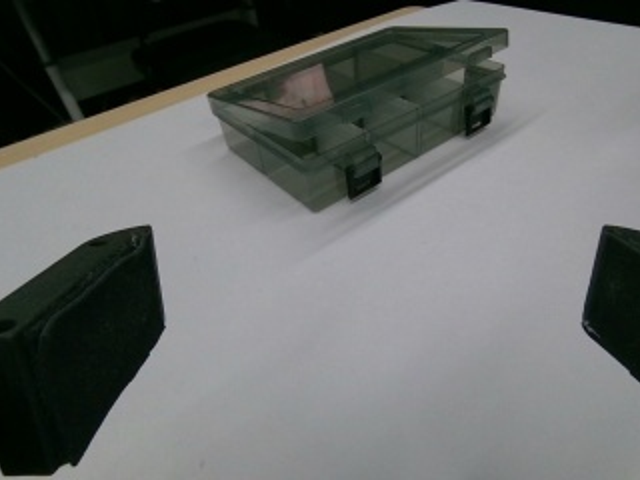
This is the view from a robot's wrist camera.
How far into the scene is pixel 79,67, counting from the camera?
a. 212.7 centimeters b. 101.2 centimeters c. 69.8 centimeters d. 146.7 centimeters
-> d
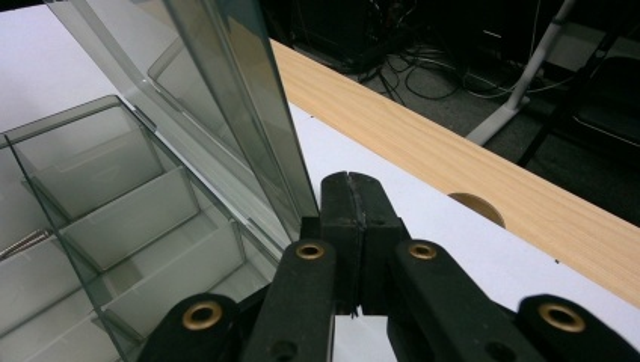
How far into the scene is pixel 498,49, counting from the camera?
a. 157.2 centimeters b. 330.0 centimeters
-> a
